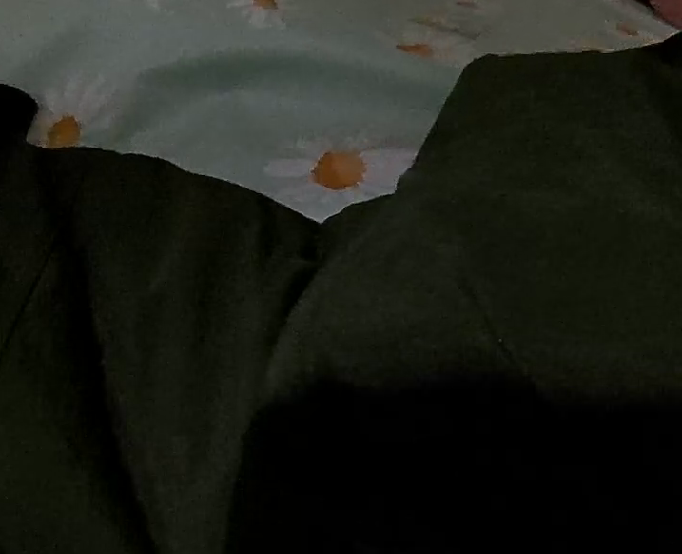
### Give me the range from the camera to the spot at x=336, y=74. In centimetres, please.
approx. 25.6 centimetres

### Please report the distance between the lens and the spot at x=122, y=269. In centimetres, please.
approx. 19.6 centimetres

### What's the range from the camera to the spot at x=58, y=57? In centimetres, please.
approx. 24.7 centimetres

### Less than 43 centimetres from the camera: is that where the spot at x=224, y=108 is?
yep

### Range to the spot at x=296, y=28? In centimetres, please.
approx. 25.9 centimetres

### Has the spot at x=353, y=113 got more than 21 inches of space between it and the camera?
nope

